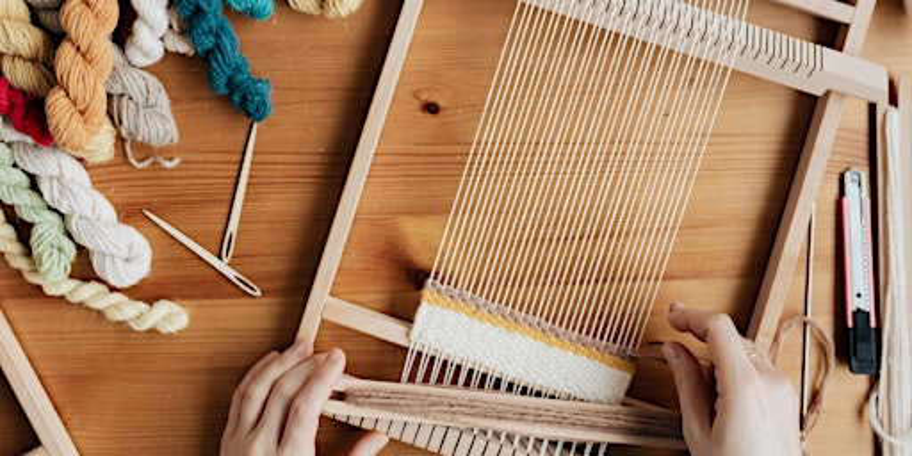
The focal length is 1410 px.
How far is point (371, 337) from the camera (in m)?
0.919
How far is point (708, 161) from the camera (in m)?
0.925
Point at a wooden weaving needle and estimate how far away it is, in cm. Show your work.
Pixel: (237, 198)
Endpoints: (225, 262), (253, 122)
Apparent span = √((253 − 225)² + (262 − 122)²) = 143 px
Real span ≈ 9.3 cm
Distance from the camera = focal length × real span / apparent span = 1410 × 9.3 / 143 = 91.7 cm
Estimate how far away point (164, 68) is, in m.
0.903
